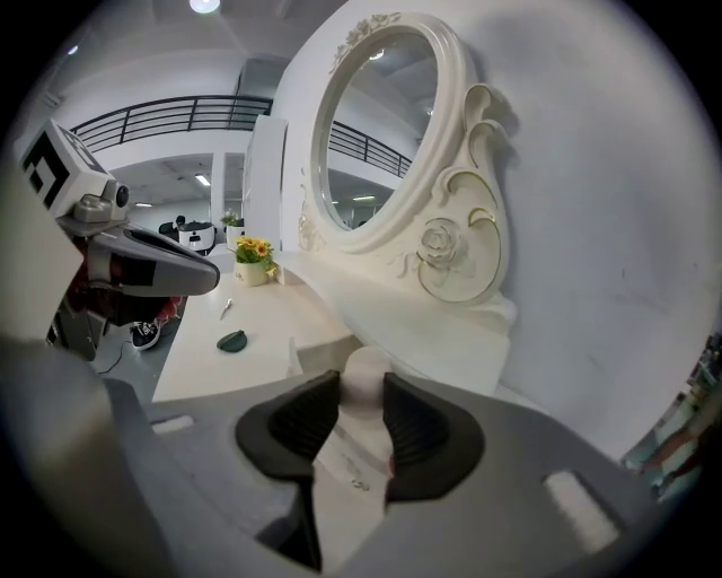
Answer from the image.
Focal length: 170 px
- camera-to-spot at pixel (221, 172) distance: 2065 millimeters.
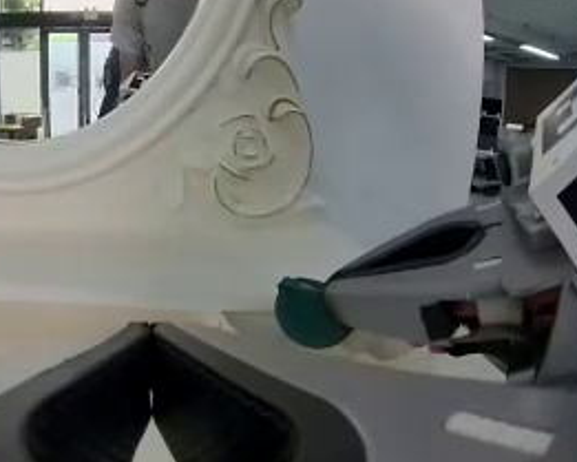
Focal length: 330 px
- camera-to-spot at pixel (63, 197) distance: 285 millimeters.
